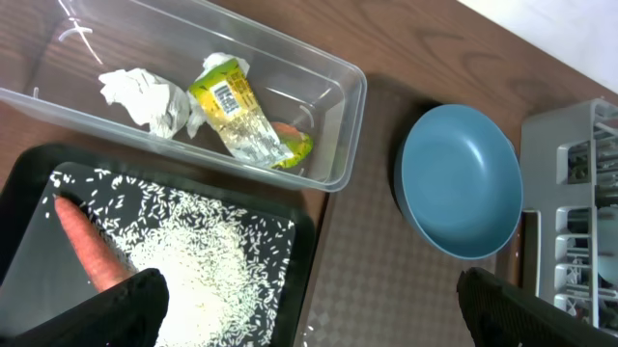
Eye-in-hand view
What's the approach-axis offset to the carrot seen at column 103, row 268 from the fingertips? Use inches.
approximately 5.6 inches
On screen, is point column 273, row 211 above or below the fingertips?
above
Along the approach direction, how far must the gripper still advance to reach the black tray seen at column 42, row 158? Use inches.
approximately 7.8 inches
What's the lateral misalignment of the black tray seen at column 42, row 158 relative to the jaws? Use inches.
left 10.0 inches
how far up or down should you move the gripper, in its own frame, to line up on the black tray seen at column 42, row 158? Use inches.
down 1.7 inches
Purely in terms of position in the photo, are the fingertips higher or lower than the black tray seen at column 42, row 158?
lower
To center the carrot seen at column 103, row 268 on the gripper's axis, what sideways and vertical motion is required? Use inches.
left 7.4 inches and down 5.0 inches
